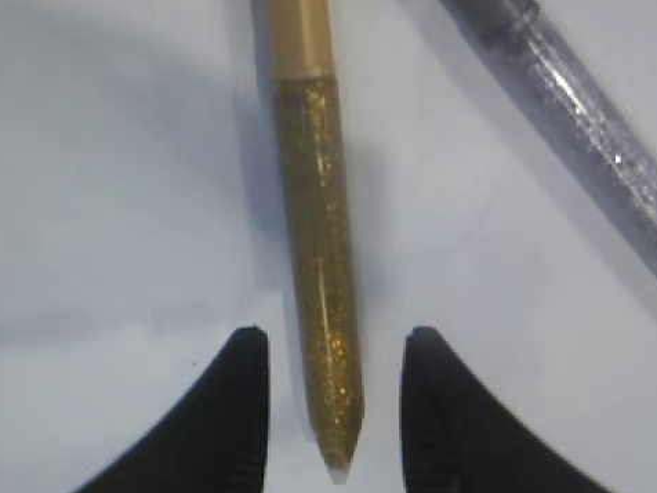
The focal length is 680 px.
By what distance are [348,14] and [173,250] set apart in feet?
0.216

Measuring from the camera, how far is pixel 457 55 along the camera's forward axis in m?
0.150

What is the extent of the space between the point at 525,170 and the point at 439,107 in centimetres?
2.7

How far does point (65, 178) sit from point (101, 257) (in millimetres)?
19

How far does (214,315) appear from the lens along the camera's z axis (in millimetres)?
162

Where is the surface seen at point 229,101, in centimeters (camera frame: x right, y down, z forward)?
(-2.2, -3.2, 14.7)

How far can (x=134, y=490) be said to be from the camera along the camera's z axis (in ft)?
0.241

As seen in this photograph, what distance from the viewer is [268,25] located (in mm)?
143

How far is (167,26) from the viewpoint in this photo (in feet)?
0.459

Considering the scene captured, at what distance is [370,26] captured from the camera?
0.478ft

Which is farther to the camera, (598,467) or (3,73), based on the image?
(598,467)

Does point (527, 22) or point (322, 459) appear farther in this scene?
point (322, 459)

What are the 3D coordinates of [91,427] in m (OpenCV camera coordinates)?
(-0.056, 0.043, 0.166)

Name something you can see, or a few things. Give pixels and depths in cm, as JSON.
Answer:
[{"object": "gold glue", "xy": [314, 194], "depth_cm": 14.8}]

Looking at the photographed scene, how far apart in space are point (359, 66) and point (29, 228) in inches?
3.17

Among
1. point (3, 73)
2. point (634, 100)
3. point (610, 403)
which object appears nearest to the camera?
point (3, 73)

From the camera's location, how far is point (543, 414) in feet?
0.607

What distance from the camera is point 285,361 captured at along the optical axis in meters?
0.168
